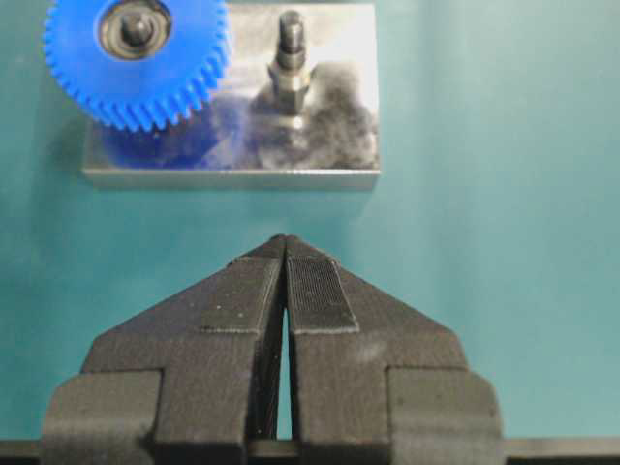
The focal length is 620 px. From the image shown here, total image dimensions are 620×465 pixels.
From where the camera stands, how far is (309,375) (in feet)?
0.261

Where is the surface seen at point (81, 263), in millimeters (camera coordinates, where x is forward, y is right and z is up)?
(317, -112, -18)

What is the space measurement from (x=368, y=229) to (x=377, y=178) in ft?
0.089

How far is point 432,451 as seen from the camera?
0.232 ft

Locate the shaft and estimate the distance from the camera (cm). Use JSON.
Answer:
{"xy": [137, 27], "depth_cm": 26.7}

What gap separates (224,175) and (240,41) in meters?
0.076

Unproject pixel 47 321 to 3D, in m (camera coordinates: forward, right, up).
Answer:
(0.308, -0.126, -0.046)

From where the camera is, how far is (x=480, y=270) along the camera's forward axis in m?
0.315

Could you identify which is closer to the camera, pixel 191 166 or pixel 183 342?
pixel 183 342

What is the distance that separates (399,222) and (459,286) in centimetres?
4.5

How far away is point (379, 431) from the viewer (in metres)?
0.072

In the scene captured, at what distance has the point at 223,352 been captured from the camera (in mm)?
82

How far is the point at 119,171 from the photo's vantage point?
310mm

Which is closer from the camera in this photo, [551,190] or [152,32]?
[152,32]

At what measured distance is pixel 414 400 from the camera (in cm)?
7.5

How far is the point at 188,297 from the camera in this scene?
0.338 ft

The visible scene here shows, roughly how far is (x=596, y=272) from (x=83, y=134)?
0.282 metres
